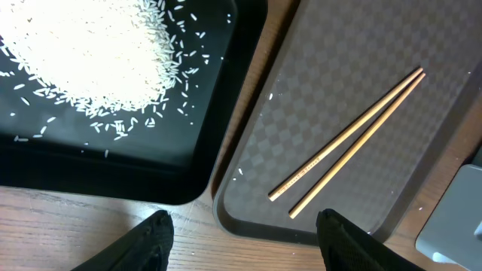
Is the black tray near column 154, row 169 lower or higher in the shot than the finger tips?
The black tray near column 154, row 169 is higher in the shot.
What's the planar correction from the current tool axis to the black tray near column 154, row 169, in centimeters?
Shift 8.2 cm to the left and 5.8 cm down.
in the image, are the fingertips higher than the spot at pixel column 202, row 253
Yes.
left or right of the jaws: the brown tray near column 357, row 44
It's right for the brown tray near column 357, row 44.
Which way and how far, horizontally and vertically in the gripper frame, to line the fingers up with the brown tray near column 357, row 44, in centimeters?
To center the brown tray near column 357, row 44 on the tool axis, the gripper moves 12.1 cm to the right and 4.6 cm up.
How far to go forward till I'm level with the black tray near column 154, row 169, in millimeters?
Roughly 122 mm ahead of the tips.
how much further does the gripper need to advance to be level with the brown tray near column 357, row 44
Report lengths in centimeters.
The brown tray near column 357, row 44 is 20.3 cm ahead.
